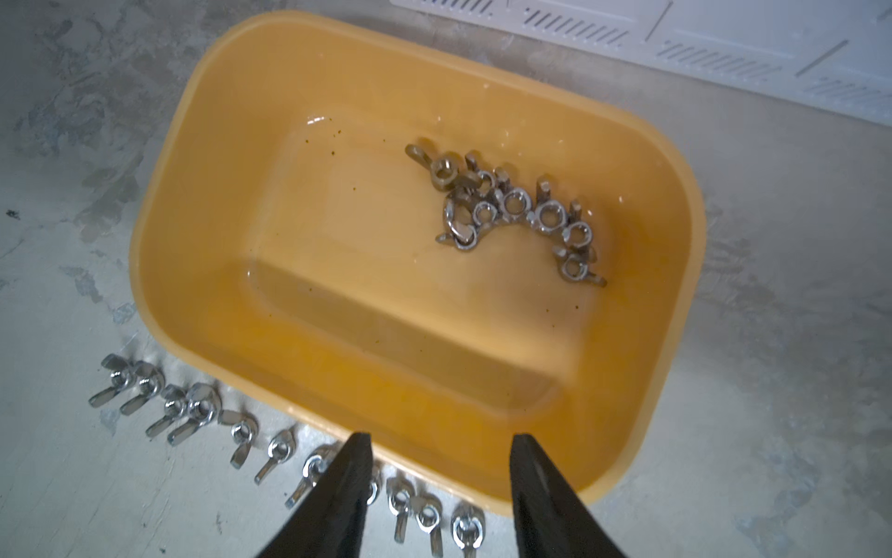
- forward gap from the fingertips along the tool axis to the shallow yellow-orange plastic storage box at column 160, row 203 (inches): 3.5
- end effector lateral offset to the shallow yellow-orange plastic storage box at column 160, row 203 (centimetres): left by 14.0
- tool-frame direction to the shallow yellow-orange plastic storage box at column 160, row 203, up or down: up
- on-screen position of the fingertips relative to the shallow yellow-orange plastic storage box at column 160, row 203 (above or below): below
